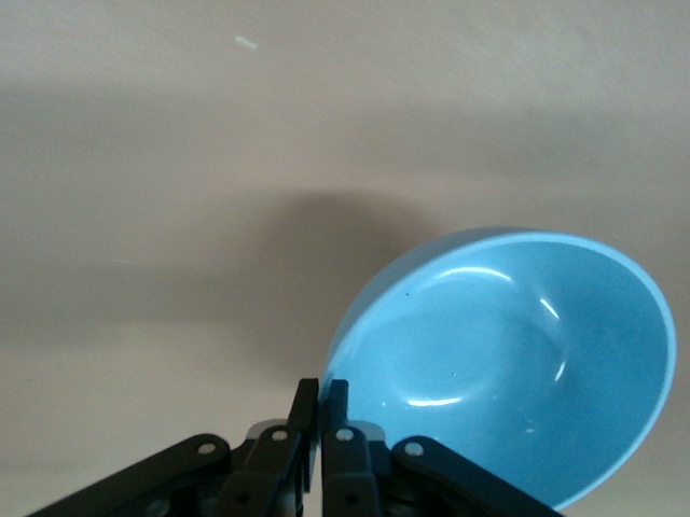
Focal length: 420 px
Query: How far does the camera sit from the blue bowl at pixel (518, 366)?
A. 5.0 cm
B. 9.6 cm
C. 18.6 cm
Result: C.
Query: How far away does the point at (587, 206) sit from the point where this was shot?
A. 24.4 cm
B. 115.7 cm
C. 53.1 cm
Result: A.
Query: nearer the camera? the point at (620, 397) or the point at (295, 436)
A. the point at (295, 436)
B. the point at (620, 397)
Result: A.
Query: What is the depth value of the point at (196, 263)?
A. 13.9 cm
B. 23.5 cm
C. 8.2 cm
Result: B.
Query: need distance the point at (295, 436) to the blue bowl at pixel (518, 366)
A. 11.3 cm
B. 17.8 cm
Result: A.
